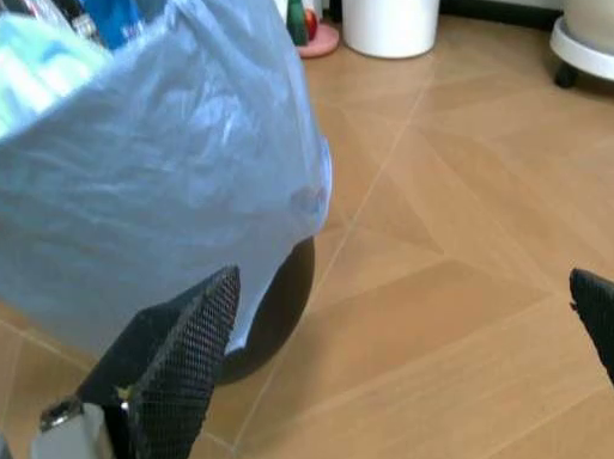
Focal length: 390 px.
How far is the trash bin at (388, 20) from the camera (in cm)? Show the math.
Physical span ≈ 32.2 cm
Endpoints: (344, 20), (436, 20)
Span in the image = 436 - 344 = 92 px
Distance from the camera = focal length * physical span / span in the image = 390 * 32.2 / 92 = 136.5 cm
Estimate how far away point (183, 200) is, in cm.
24.6
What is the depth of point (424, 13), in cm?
130.6
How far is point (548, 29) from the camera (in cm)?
155.3
